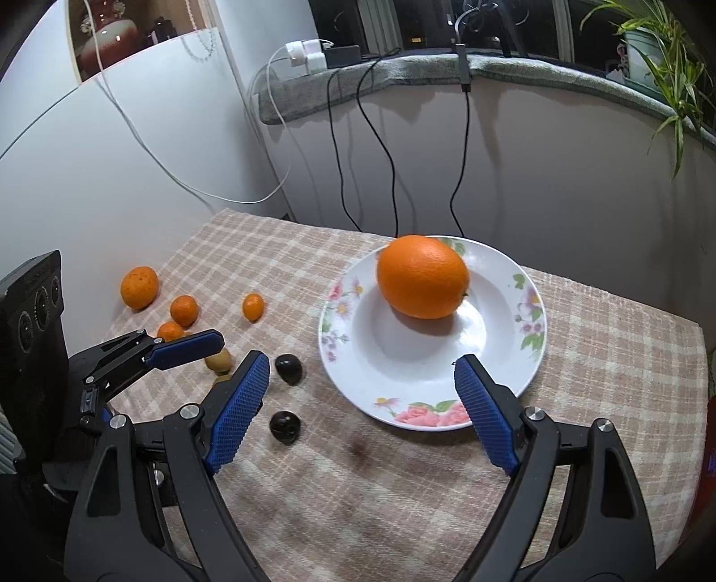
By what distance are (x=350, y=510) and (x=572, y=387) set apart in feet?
0.618

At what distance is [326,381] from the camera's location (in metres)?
0.217

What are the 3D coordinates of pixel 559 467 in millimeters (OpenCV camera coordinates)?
(139, 130, 121)

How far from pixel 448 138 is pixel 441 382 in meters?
0.341

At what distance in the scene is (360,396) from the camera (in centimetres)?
17.0

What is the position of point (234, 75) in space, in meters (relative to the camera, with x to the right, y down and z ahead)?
(-0.268, -0.439, 0.414)

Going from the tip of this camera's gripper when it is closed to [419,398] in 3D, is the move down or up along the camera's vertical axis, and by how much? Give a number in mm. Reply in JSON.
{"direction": "down", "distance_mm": 43}

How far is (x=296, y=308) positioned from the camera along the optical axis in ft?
0.912

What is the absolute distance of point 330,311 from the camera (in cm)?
22.6

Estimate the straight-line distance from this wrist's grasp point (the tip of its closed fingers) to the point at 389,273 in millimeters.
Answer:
95

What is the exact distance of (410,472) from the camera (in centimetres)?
15.3

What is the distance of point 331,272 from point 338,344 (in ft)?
0.370

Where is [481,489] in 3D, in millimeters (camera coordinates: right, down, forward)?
(81, 137, 131)

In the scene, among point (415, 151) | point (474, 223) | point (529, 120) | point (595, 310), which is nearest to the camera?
point (595, 310)

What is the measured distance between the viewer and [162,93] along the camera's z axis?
0.305m

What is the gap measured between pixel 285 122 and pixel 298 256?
12.59 inches

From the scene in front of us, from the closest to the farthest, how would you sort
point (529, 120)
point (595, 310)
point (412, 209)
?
1. point (595, 310)
2. point (529, 120)
3. point (412, 209)

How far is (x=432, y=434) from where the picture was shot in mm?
169

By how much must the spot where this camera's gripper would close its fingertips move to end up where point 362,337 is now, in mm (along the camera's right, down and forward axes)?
(1, 8, 93)

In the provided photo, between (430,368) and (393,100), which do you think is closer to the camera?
(430,368)

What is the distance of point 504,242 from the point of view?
43.2cm

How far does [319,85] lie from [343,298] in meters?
0.377

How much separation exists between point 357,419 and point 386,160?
0.407m

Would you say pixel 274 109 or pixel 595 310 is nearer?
pixel 595 310

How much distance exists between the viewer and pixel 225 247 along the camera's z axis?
0.396 m

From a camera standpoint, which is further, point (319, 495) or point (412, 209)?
point (412, 209)

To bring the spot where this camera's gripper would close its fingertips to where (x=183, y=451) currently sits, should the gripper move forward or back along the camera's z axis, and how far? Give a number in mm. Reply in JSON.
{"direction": "back", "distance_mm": 78}
